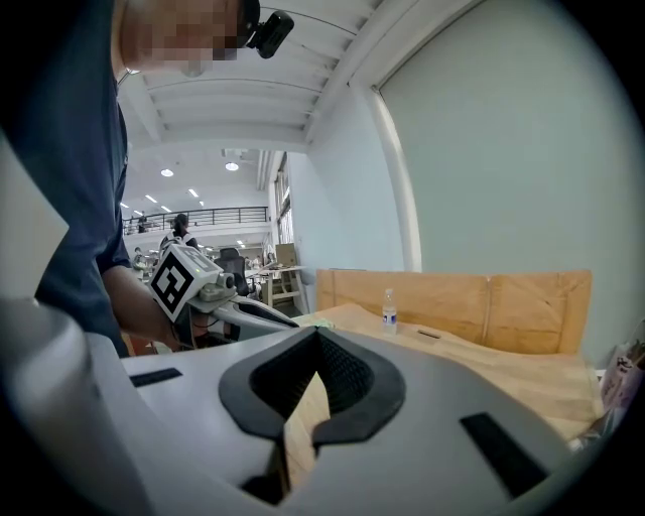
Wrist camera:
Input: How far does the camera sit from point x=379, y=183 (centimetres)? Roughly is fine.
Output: 97
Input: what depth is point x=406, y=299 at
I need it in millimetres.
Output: 794
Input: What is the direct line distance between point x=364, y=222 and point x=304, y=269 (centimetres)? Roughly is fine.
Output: 163
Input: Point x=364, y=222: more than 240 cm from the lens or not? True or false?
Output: False
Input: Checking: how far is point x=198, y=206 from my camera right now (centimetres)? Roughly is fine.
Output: 495
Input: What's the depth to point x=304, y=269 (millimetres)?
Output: 2586
